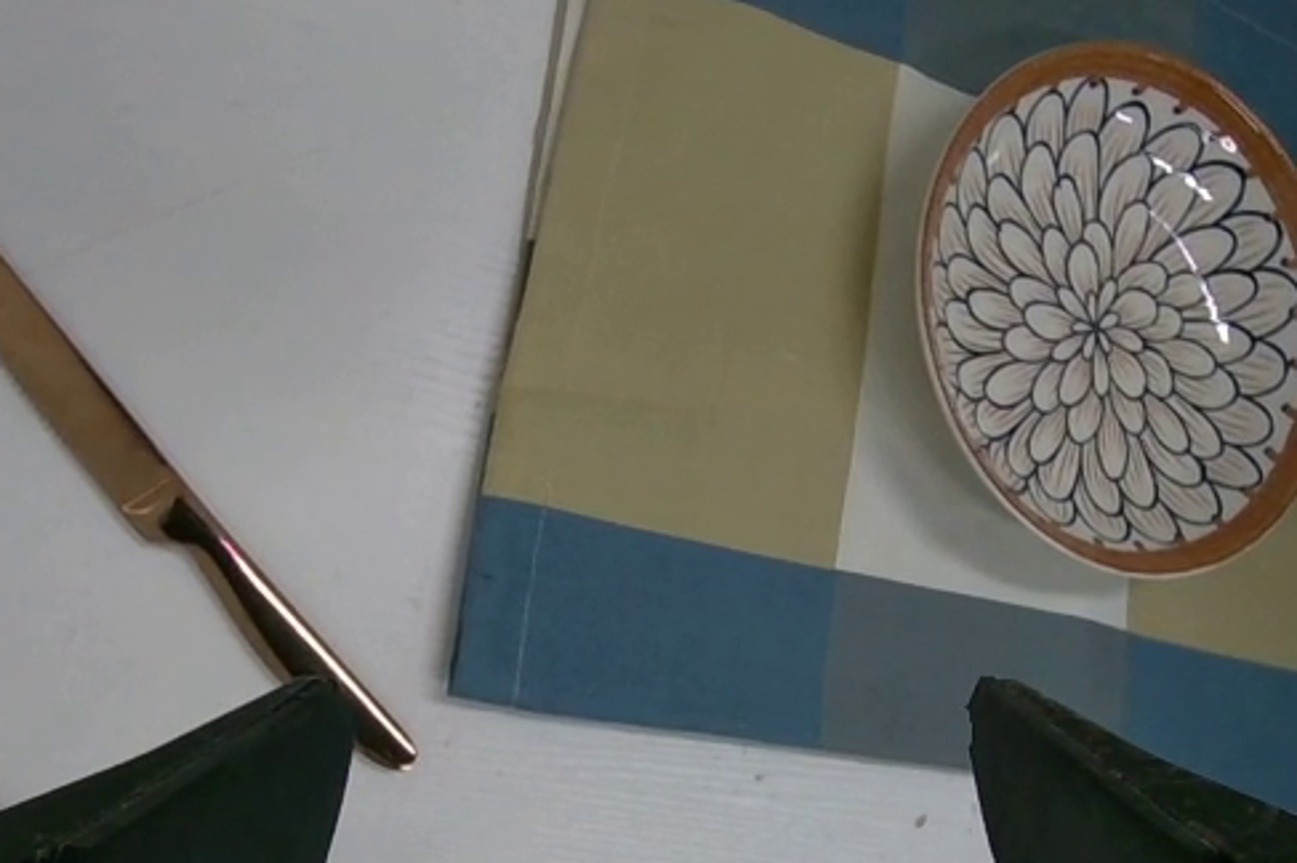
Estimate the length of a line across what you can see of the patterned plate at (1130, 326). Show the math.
True size ≈ 20.3 cm
Opposite edges: (1129, 46), (1129, 574)
Size in pixels = 574 − 46 = 528 px
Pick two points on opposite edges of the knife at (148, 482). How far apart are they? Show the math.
True size ≈ 1.8 cm
Opposite edges: (120, 507), (168, 466)
Size in pixels = √((168 − 120)² + (507 − 466)²) = 63 px
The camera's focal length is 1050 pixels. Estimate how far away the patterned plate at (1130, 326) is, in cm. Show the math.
Depth = focal length × true size / size in pixels = 1050 × 20.3 / 528 = 40.4 cm
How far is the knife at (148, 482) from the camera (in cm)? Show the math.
Depth = focal length × true size / size in pixels = 1050 × 1.8 / 63 = 30.0 cm
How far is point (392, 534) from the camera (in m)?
0.331
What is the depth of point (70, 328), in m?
0.300
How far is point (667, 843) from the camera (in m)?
0.362
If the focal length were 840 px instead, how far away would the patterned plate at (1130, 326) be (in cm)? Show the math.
Depth = focal length × true size / size in pixels = 840 × 20.3 / 528 = 32.3 cm
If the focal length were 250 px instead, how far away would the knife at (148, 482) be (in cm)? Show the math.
Depth = focal length × true size / size in pixels = 250 × 1.8 / 63 = 7.1 cm
